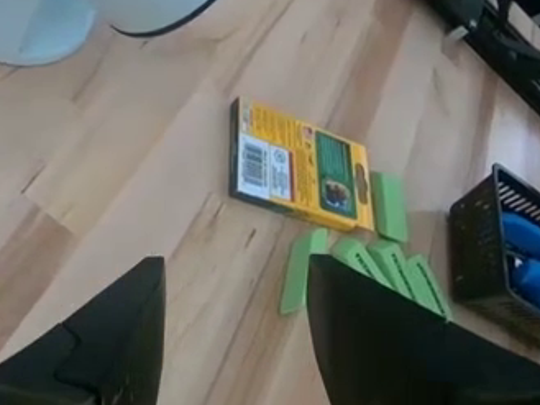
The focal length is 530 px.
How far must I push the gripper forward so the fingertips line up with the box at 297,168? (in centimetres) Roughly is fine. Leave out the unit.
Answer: 25
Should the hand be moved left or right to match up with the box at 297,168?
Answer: right
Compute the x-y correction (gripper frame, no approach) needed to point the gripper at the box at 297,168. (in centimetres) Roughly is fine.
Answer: right 6, then down 6
